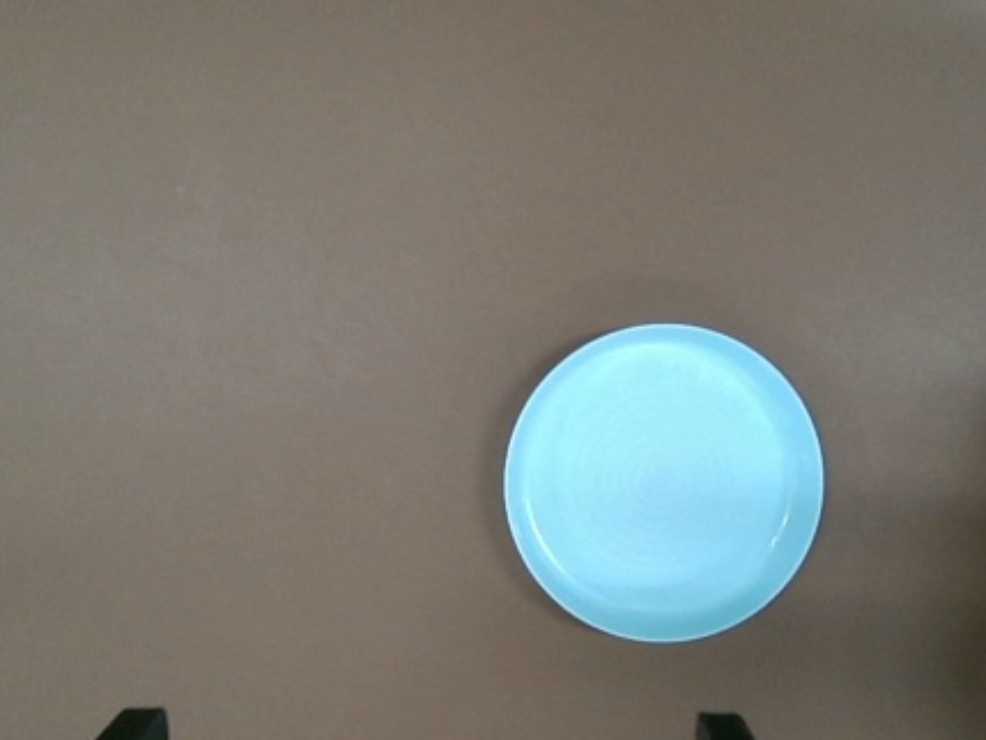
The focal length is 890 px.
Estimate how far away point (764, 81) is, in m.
0.530
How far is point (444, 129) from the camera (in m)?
0.531
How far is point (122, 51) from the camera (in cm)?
53.1
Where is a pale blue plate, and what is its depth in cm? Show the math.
Location: (667, 456)
Endpoints: (506, 482), (821, 482)
Size in pixels = 821 - 506 = 315 px
Physical size: about 18.5 cm
Distance = focal length * physical size / size in pixels = 890 * 18.5 / 315 = 52.3 cm
